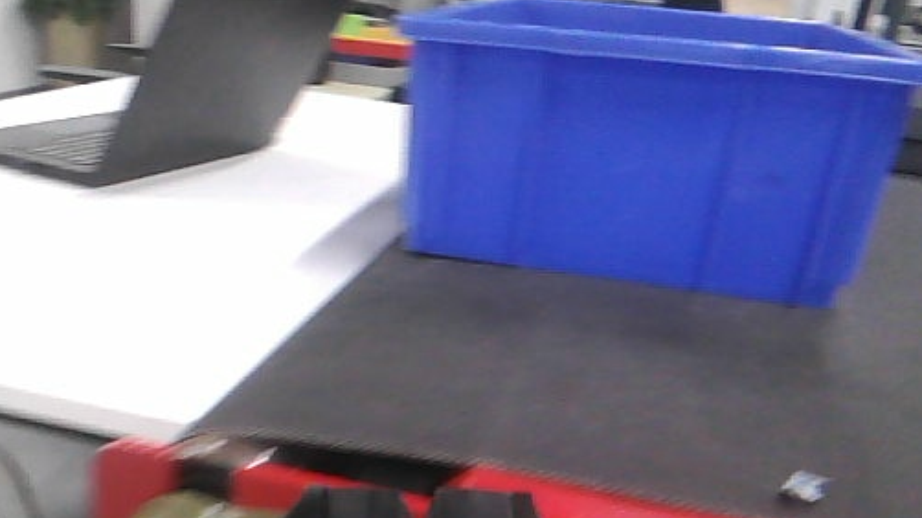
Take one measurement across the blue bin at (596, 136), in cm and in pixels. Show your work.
Actual size ~ 32.1 cm
Endpoints: (411, 112), (888, 174)
Size in pixels = sqrt((888 - 411)**2 + (174 - 112)**2) = 481 px
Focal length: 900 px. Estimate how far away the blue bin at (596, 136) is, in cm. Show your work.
Distance from the camera = focal length * actual size / size in pixels = 900 * 32.1 / 481 = 60.1 cm
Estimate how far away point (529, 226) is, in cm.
66.6
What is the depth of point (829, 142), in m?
0.596
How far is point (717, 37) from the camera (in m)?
0.969
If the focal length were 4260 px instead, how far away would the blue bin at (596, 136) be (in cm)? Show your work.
Distance from the camera = focal length * actual size / size in pixels = 4260 * 32.1 / 481 = 284.3 cm
